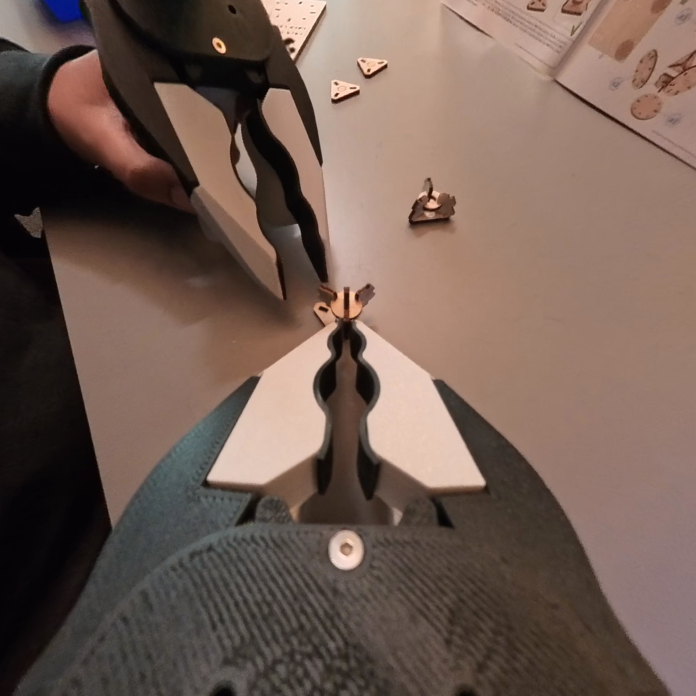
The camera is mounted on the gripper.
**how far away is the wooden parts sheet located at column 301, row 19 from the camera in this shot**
0.319 m

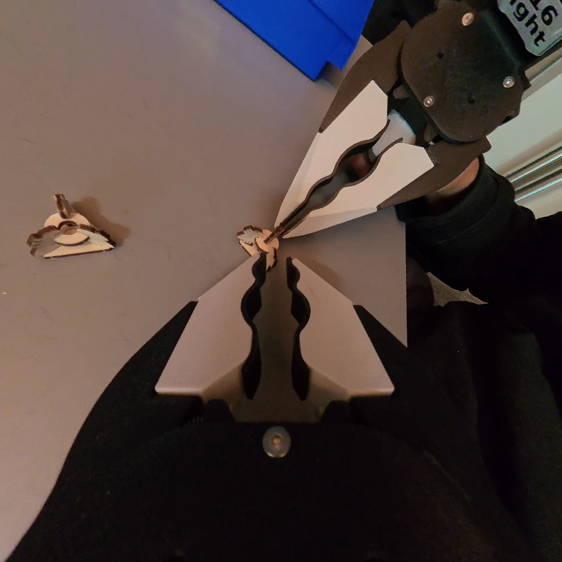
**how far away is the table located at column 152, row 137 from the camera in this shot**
0.161 m

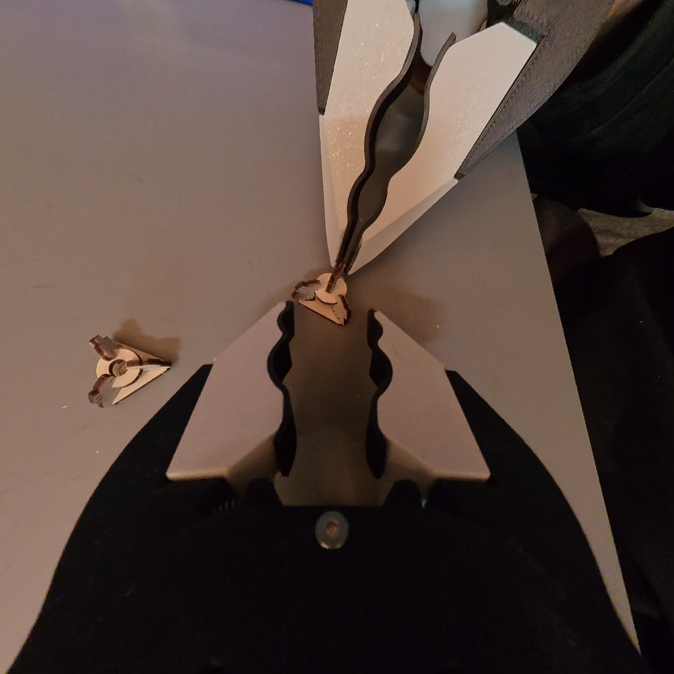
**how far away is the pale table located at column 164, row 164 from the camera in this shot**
0.164 m

